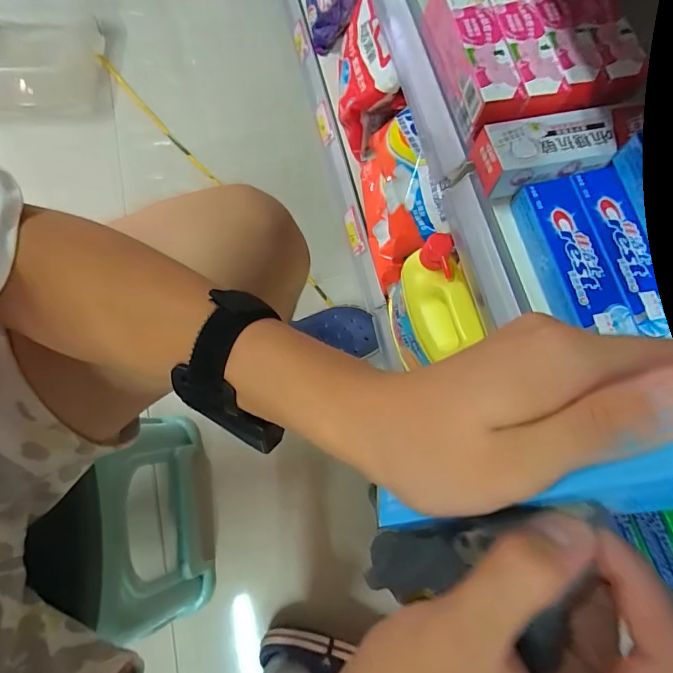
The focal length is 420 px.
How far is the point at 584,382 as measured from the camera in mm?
138

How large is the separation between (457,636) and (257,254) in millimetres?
269

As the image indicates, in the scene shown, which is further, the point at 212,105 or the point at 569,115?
the point at 212,105

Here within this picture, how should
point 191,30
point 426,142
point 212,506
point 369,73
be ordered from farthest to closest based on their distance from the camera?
point 191,30, point 212,506, point 369,73, point 426,142

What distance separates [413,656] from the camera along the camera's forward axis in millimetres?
143

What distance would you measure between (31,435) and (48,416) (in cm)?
2.4

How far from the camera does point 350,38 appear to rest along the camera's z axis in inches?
28.62

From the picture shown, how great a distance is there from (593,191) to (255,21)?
1.25 meters

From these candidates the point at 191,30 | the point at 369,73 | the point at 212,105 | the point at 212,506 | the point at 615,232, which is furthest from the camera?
the point at 212,105

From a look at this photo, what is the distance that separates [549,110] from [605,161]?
2.44 inches

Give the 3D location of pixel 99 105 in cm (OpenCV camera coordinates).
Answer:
(-59.0, -57.4, 104.8)

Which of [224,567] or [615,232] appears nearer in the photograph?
[615,232]

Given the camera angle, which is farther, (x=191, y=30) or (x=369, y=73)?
(x=191, y=30)

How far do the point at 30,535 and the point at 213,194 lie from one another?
49.6 centimetres

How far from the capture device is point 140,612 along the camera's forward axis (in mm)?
543

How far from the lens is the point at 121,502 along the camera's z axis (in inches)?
22.20

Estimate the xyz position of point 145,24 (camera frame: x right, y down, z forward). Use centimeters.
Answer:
(-54.9, -89.6, 120.8)

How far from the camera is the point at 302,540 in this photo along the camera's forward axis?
2.597 ft

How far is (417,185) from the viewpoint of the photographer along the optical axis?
1.971 ft

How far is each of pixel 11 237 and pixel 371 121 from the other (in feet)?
2.07

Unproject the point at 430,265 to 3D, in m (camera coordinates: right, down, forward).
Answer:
(0.108, -0.082, 0.485)

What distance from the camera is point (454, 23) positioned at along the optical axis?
35.6cm

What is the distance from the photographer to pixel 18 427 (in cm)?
32.1
